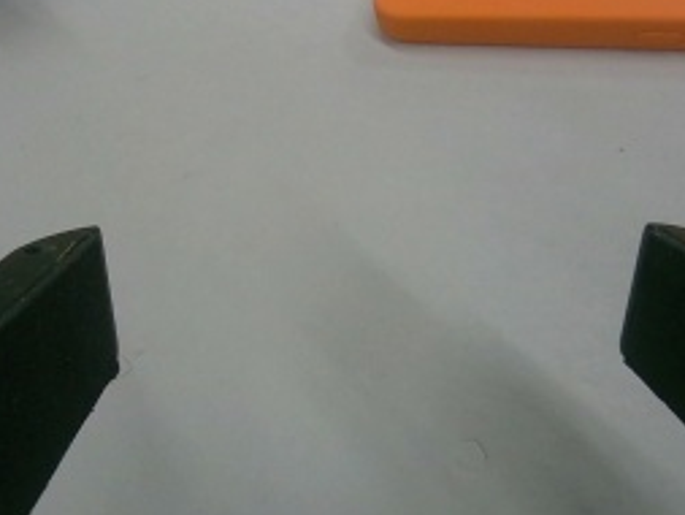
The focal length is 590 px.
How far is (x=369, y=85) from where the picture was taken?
0.638ft

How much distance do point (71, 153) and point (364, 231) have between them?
0.397ft

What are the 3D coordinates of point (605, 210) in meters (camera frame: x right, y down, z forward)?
(0.067, -0.012, 0.151)

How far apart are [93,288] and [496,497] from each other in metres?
0.091

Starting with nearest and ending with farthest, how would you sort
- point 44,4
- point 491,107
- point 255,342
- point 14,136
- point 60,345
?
point 60,345 < point 255,342 < point 491,107 < point 14,136 < point 44,4

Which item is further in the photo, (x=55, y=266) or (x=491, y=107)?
(x=491, y=107)

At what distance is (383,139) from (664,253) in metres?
0.106

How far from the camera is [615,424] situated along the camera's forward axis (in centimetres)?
12.5

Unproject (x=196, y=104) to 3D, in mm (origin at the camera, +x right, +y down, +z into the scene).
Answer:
(-53, -55, 211)

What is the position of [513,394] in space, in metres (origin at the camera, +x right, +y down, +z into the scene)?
(0.038, 0.031, 0.133)

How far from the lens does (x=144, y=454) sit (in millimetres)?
148

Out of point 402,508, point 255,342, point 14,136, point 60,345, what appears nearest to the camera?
point 60,345

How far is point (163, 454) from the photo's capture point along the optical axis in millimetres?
146

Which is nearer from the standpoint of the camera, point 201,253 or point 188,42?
point 201,253

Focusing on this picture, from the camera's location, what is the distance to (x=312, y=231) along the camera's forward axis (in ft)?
0.558

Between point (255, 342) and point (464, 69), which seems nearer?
point (255, 342)

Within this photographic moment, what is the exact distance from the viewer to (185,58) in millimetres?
226

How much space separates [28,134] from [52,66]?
0.125 ft

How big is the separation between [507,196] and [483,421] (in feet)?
0.202

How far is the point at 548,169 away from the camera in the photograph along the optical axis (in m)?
0.161

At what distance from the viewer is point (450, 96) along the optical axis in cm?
18.3

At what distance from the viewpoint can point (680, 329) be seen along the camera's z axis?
0.085 metres

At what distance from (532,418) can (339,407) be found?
0.044 meters
